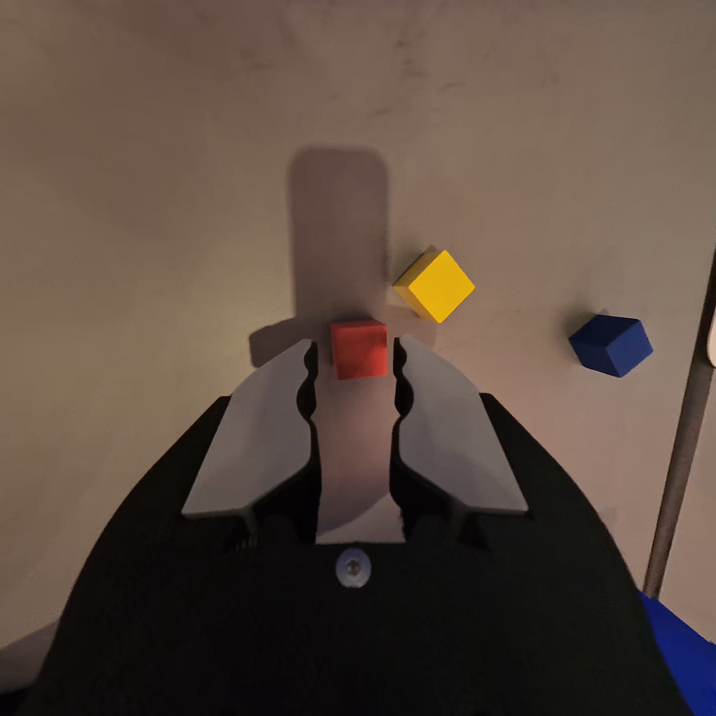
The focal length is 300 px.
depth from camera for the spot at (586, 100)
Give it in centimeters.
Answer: About 15.9 cm.
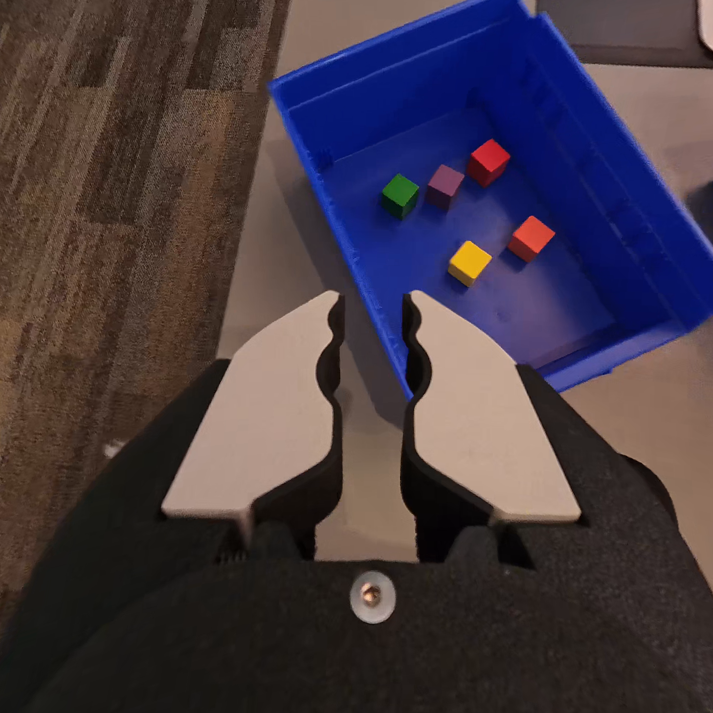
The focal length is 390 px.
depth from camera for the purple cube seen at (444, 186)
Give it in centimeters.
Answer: About 33.4 cm.
